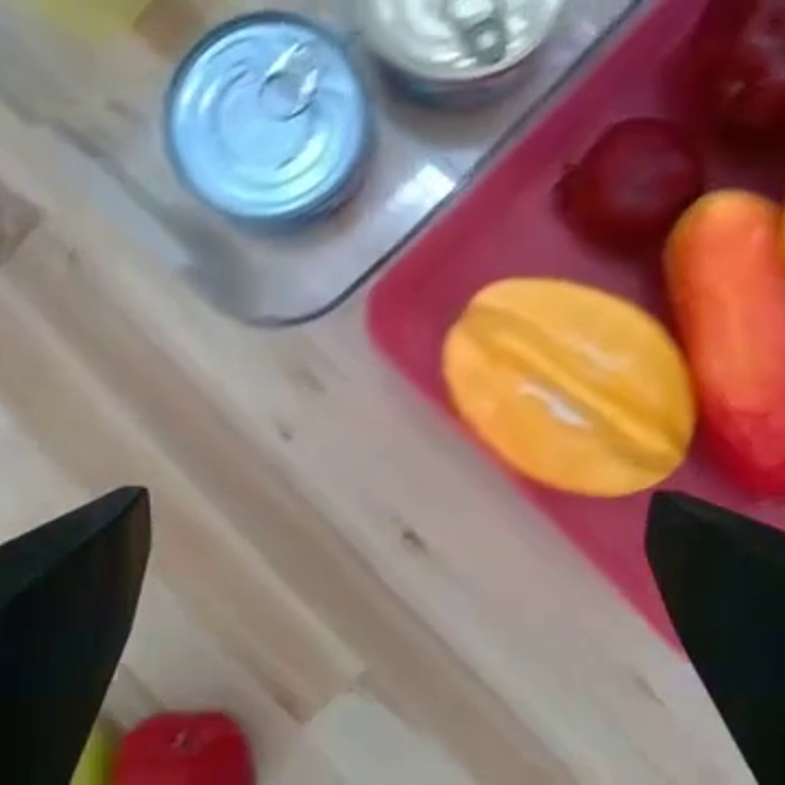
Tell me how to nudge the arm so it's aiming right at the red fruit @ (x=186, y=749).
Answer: left: 0.073 meters, down: 0.188 meters
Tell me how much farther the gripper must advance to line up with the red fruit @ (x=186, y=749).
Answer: about 0.130 meters
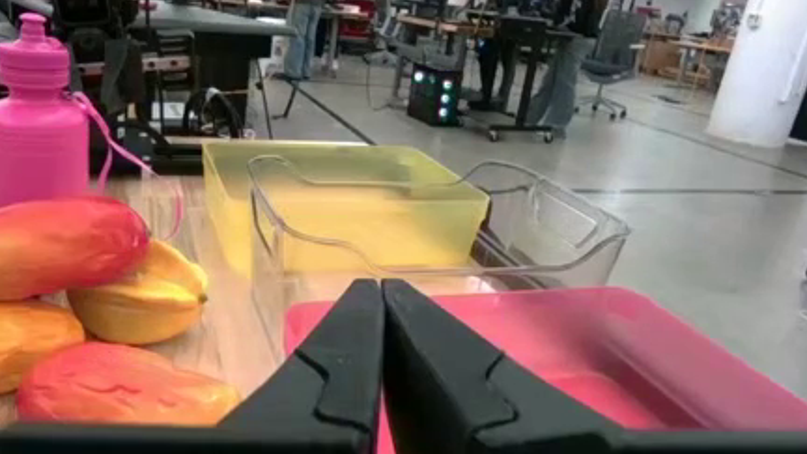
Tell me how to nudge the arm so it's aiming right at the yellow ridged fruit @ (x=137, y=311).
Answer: left: 0.127 meters, down: 0.144 meters
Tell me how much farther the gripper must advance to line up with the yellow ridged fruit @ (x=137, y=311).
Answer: about 0.234 meters
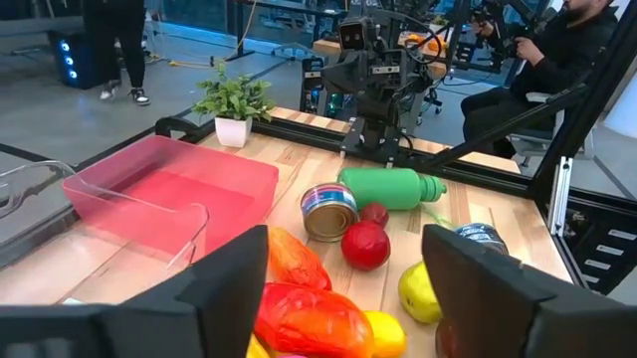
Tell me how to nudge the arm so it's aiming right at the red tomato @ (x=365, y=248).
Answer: right: 0.048 meters, down: 0.170 meters
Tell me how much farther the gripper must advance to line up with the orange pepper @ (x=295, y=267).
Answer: about 0.226 meters
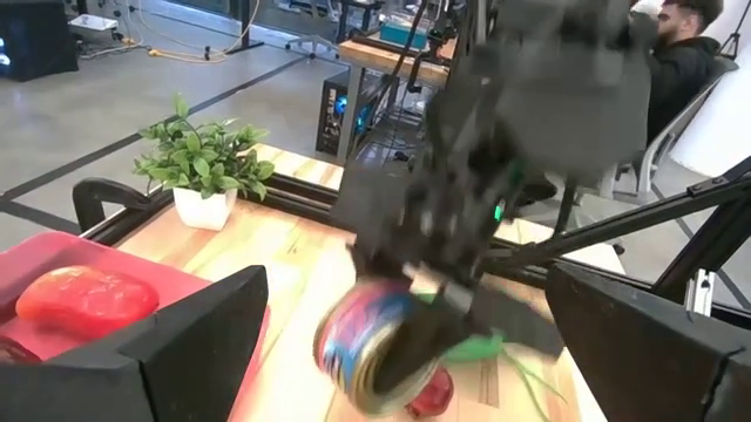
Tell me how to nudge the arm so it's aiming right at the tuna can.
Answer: left: 0.021 meters, down: 0.087 meters
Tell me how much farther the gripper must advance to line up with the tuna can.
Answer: about 0.100 meters
